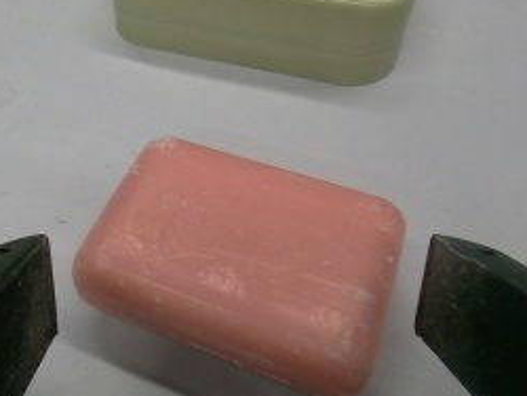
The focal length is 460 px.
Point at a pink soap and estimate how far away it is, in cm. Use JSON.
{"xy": [241, 266], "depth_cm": 11.2}
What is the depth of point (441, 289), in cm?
8.9
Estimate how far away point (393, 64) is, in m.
0.180
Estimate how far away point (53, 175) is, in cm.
16.6
